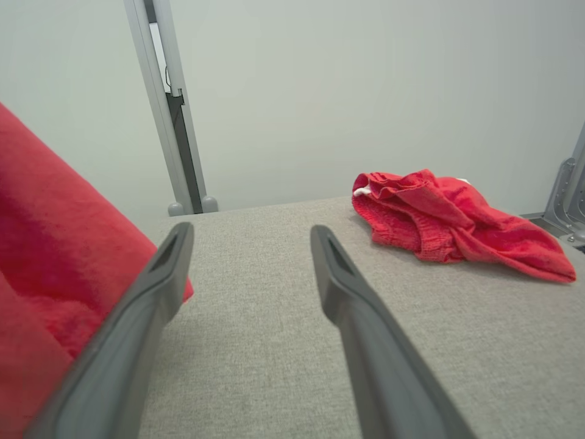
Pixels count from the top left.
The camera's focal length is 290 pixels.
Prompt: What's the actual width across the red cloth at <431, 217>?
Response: 6.5cm

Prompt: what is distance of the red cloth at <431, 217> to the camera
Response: 25.5cm

